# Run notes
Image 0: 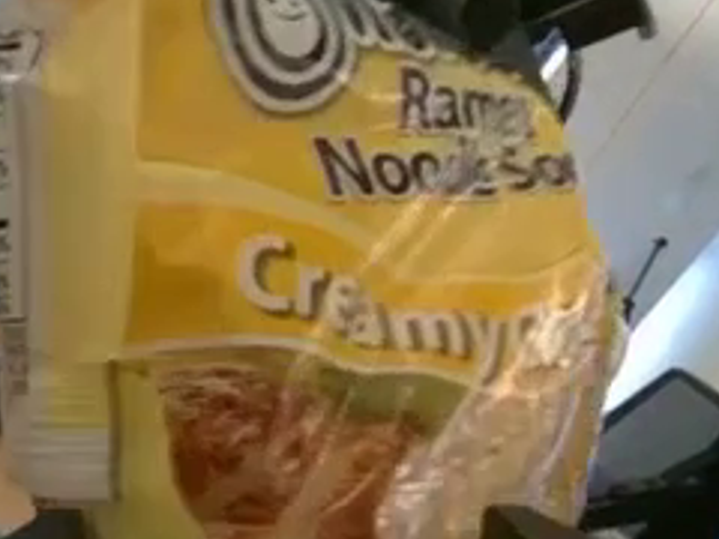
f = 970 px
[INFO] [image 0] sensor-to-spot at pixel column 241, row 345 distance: 10.1 cm
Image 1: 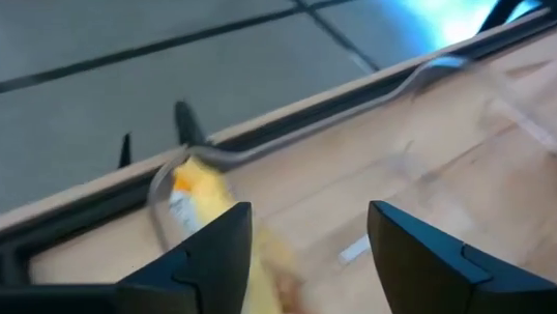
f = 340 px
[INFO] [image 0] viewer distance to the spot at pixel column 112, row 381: 9.5 cm
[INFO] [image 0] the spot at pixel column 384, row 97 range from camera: 12.4 cm
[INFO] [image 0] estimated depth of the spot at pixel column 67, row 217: 9.4 cm
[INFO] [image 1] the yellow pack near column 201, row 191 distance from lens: 16.9 cm
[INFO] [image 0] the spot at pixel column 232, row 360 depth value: 10.0 cm
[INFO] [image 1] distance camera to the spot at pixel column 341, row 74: 182.2 cm
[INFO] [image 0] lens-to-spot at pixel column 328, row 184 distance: 11.3 cm
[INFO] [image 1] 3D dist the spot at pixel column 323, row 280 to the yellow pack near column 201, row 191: 13.5 cm
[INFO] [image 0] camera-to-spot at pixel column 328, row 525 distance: 10.4 cm
